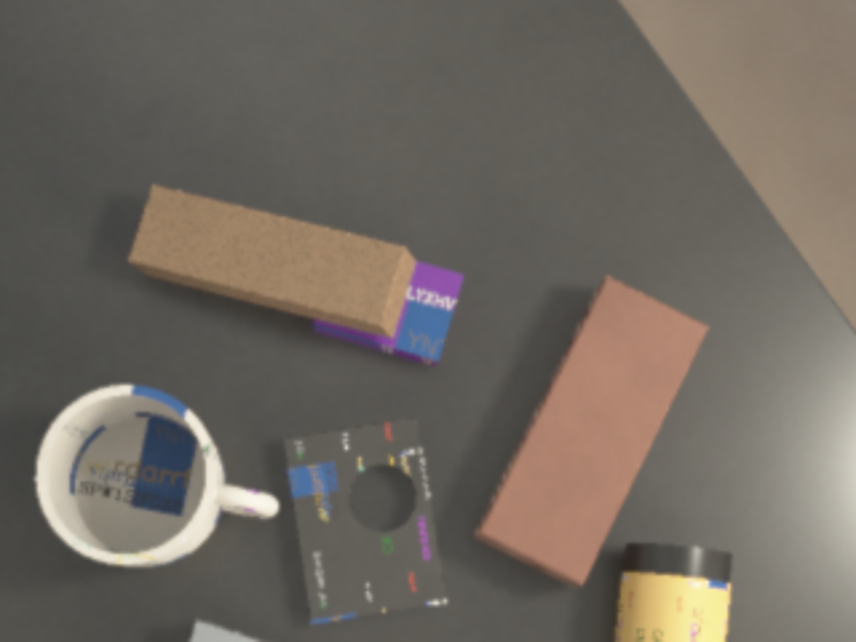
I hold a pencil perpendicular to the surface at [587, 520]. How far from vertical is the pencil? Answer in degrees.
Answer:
about 0°
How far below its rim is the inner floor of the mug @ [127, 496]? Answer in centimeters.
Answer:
about 8 centimetres
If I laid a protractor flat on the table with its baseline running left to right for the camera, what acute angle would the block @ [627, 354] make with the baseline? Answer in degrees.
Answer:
about 63°
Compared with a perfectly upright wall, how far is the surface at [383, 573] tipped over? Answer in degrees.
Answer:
about 90°
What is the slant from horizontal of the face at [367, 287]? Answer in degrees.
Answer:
about 13°
